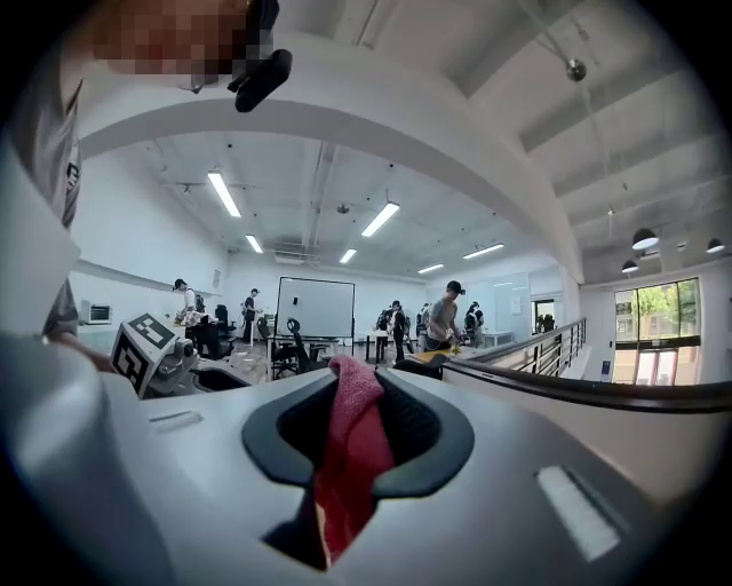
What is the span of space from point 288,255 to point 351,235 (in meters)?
2.290

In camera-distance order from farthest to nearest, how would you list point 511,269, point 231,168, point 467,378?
1. point 511,269
2. point 231,168
3. point 467,378

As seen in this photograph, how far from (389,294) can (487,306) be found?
3347 mm

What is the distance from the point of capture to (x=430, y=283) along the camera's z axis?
6.404 metres

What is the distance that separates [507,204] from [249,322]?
21.155ft

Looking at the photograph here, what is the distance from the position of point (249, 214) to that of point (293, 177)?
186.1cm

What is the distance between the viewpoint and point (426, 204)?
3654mm

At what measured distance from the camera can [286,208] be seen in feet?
11.930

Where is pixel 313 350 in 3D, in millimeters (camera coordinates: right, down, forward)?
(-806, 1006, 2576)

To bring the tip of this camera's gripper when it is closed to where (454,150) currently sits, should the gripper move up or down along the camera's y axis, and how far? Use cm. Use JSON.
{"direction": "up", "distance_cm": 96.2}

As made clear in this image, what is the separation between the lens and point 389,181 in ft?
9.937

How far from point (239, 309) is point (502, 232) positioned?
873.0 cm

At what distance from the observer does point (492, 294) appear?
15.812 ft

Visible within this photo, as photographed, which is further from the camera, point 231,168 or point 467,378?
point 231,168

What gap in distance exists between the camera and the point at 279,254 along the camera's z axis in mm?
5488

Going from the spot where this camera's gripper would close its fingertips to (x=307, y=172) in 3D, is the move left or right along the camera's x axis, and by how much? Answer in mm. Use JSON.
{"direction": "left", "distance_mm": 996}

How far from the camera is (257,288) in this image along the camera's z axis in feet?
17.207

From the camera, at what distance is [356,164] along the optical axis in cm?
258.5

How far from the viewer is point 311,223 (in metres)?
4.356

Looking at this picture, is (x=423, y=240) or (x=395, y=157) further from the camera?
(x=423, y=240)

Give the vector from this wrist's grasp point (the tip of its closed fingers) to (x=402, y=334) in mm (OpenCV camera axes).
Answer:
(883, 1078, 3854)

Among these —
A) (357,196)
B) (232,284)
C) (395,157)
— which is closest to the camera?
(395,157)

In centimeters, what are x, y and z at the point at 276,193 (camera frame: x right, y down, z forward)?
(-183.2, -192.1, 309.0)

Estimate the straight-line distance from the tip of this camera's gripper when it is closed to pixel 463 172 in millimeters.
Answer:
1378

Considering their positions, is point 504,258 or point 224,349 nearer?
point 224,349

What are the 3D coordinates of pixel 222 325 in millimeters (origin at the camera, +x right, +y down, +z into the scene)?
(-4764, 1291, 4750)

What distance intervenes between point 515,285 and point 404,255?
383.3 cm
